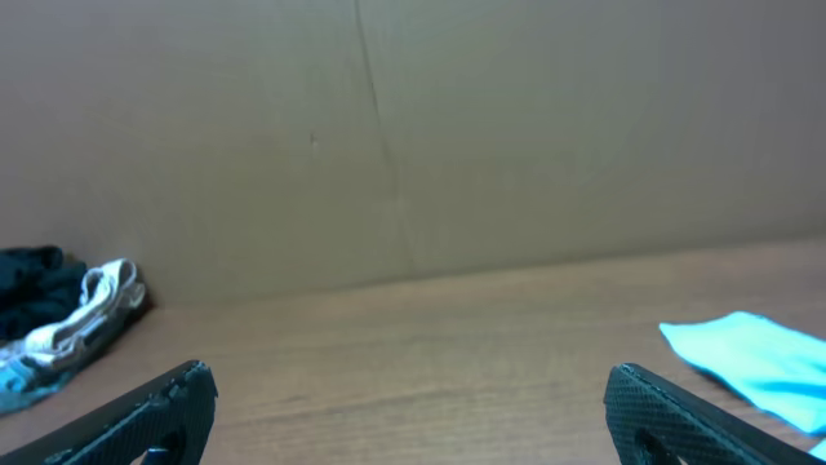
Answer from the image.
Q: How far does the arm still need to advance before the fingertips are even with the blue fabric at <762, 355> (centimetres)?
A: 21.5 cm or so.
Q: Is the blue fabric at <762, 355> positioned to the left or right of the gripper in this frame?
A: Right!
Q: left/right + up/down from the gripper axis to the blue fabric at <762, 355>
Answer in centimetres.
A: It's 30.7 cm to the right and 17.9 cm down.
